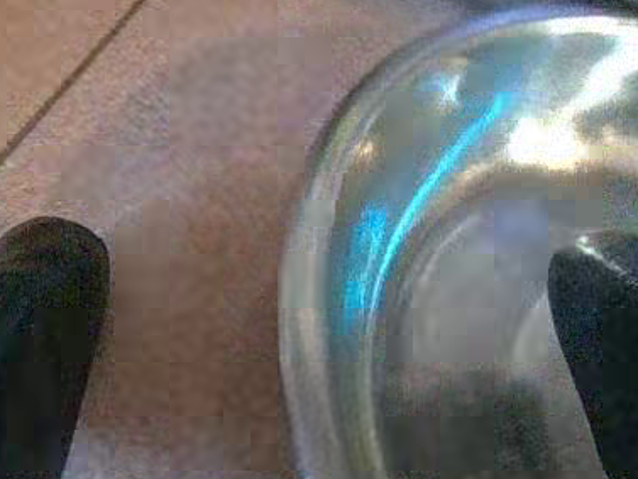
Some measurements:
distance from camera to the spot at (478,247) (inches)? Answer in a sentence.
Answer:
Relative to the camera, the spot at (478,247) sits at a depth of 5.1 inches.
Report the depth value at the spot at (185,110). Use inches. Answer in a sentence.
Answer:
Judging by eye, the spot at (185,110) is 5.6 inches from the camera.
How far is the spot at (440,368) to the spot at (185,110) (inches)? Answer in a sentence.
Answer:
The real-world distance between the spot at (440,368) and the spot at (185,110) is approximately 2.9 inches.
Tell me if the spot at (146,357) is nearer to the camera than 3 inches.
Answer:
nope
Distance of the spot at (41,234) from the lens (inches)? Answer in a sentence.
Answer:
Judging by eye, the spot at (41,234) is 3.6 inches from the camera.
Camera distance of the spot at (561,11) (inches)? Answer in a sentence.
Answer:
From the lens, the spot at (561,11) is about 5.2 inches away.
